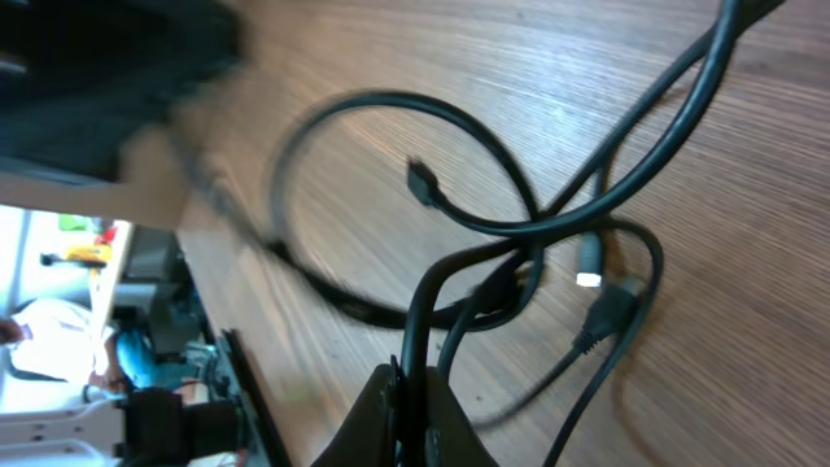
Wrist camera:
[request] What's the end-to-end length of the plug at pixel (612, 310)?
[reply] 54 mm.
[request] how far away is the plug at pixel (612, 310) from the camera in this shot
[reply] 234 mm.
